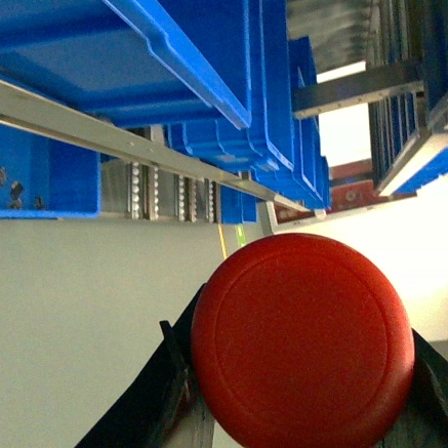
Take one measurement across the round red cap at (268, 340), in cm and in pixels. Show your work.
Real size ≈ 4.1 cm
Edge pixels: (191, 340), (413, 340)
Size in the image = 413 - 191 = 222 px
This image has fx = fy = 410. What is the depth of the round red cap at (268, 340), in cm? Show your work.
Distance from the camera = focal length · real size / size in the image = 410 · 4.1 / 222 = 7.6 cm
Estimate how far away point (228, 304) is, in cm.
7.3
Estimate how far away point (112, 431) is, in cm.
6.0
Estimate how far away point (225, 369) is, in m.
0.07
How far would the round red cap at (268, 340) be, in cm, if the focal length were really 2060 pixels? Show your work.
Distance from the camera = focal length · real size / size in the image = 2060 · 4.1 / 222 = 38.0 cm
